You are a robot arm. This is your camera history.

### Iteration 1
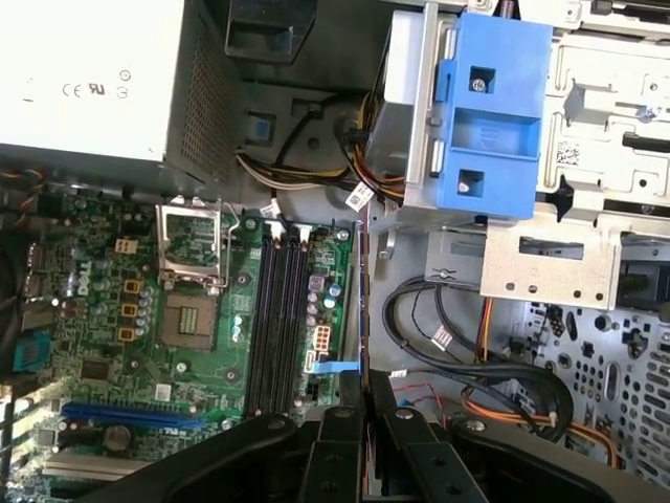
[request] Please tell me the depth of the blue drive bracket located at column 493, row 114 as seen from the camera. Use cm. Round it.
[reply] 17
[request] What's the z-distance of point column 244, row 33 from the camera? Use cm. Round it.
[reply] 18

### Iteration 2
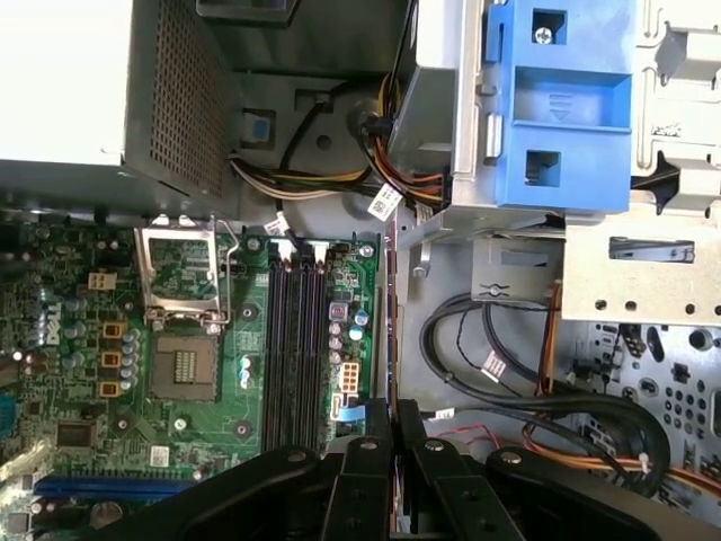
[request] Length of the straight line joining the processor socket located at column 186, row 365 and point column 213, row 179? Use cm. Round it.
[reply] 12
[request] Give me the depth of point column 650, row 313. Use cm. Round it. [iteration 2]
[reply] 15

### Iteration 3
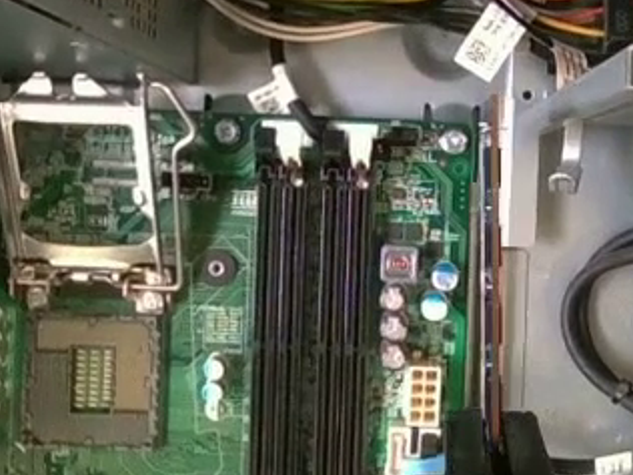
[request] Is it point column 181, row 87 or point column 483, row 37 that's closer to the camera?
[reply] point column 483, row 37
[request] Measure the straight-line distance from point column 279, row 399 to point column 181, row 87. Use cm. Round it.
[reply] 10
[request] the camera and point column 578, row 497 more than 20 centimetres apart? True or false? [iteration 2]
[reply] false

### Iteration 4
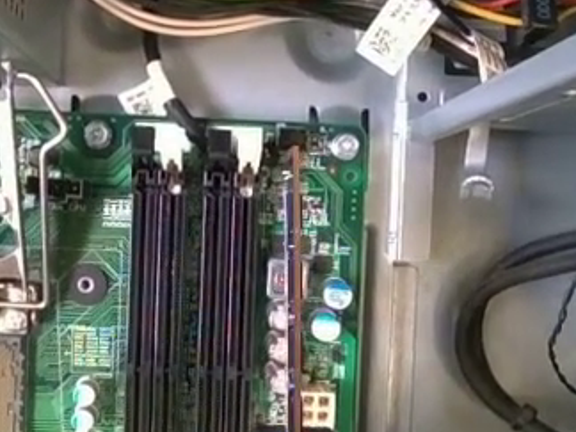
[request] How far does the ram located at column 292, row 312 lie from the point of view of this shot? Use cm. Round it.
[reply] 20
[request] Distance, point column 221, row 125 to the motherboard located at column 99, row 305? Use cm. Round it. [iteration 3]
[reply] 7
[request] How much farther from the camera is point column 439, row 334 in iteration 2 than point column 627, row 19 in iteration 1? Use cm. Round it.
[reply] 13
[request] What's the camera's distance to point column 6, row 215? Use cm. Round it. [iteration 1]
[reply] 27
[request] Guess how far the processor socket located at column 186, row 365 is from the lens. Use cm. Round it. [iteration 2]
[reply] 28
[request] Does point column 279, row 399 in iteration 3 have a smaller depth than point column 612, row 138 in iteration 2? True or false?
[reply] false
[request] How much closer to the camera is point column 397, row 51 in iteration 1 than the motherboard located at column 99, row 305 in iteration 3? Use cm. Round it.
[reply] 8
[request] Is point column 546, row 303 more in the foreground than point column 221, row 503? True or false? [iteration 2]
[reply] false
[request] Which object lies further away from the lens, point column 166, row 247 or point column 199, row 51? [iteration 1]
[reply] point column 166, row 247
